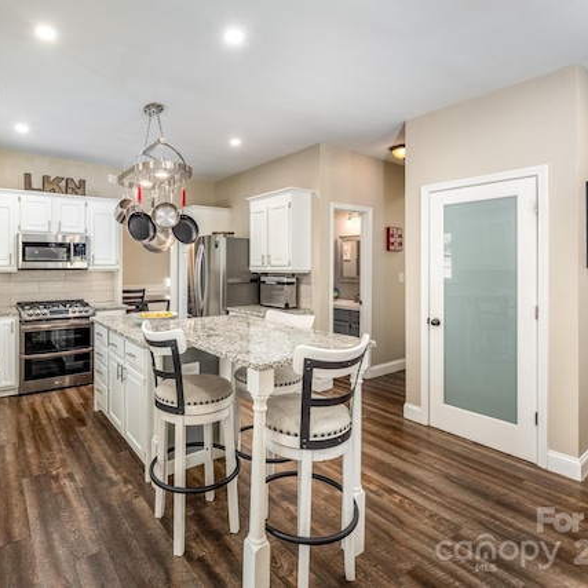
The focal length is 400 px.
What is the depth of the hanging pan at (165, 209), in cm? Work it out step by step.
Opposite edges: (154, 222), (179, 205)
True size ~ 23.0 cm
Size in pixels = sqrt((179 - 154)**2 + (222 - 205)**2) = 30 px
Distance from the camera = focal length * true size / size in pixels = 400 * 23.0 / 30 = 306.7 cm
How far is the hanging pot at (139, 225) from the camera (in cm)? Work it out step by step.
Opposite edges: (141, 211), (141, 242)
True size ~ 24.6 cm
Size in pixels = 242 - 211 = 31 px
Distance from the camera = focal length * true size / size in pixels = 400 * 24.6 / 31 = 317.4 cm
